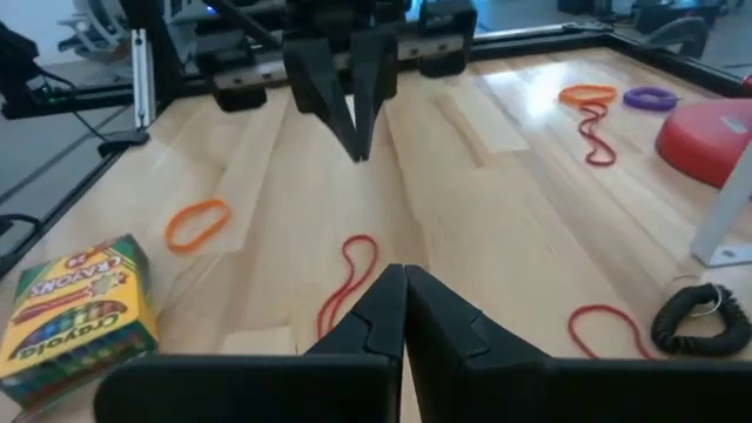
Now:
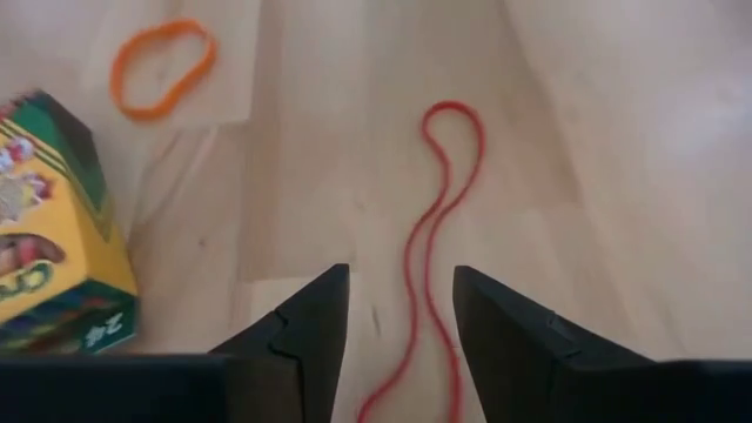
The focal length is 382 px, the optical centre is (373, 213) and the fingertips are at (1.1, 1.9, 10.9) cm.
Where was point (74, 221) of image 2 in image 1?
[135, 292]
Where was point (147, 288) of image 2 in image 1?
[163, 338]
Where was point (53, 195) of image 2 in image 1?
[126, 281]
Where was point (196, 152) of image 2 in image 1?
[208, 267]
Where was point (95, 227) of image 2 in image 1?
[144, 299]
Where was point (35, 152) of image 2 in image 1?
[121, 262]
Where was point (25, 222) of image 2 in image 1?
[109, 295]
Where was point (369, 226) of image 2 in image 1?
[302, 300]
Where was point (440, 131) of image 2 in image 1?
[352, 250]
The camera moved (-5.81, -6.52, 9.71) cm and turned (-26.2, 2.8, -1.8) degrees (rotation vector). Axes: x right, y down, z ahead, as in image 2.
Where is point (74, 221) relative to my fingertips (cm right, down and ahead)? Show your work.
Same point in image 1: (135, 292)
Lens distortion: small
With the camera's turn undone = (135, 292) rotated by (26.2, -2.8, 1.8) degrees = (104, 105)
Shift in y = 105 - 221 = -116 px
Pixels from centre = 105 - 213 = -108 px
Depth = (focal length * move down - pixels from centre * move ahead) / shift = (382 * (-6.52) - (-108) * 9.71) / (-116) = (-2490.64 - (-1048.68)) / (-116) = -1441.96 / (-116) = 12.4 cm
Right of the camera = (x - centre x) * depth / focal length = (74 - 373) * 12.4 / 382 = -9.7 cm
Down from the camera = (y - centre y) * depth / focal length = (221 - 213) * 12.4 / 382 = 0.3 cm
From the fingertips = (right, down, depth) - fingertips = (-9.7, 0.3, 12.4) - (1.1, 1.9, 10.9) = (-10.8, -1.6, 1.5) cm
Would the fingertips close on that exact spot? no
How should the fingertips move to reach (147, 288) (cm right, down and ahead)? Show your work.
Same point in image 1: (163, 338)
Lens distortion: small
With the camera's turn undone = (163, 338) rotated by (26.2, -2.8, 1.8) degrees = (145, 153)
Shift in y = 153 - 288 = -135 px
Pixels from centre = 153 - 213 = -60 px
Depth = (focal length * move down - pixels from centre * move ahead) / shift = (382 * (-6.52) - (-60) * 9.71) / (-135) = (-2490.64 - (-582.6)) / (-135) = -1908.04 / (-135) = 14.1 cm
Right of the camera = (x - centre x) * depth / focal length = (147 - 373) * 14.1 / 382 = -8.3 cm
Down from the camera = (y - centre y) * depth / focal length = (288 - 213) * 14.1 / 382 = 2.8 cm
From the fingertips = (right, down, depth) - fingertips = (-8.3, 2.8, 14.1) - (1.1, 1.9, 10.9) = (-9.4, 0.9, 3.2) cm
Would the fingertips close on that exact spot? no
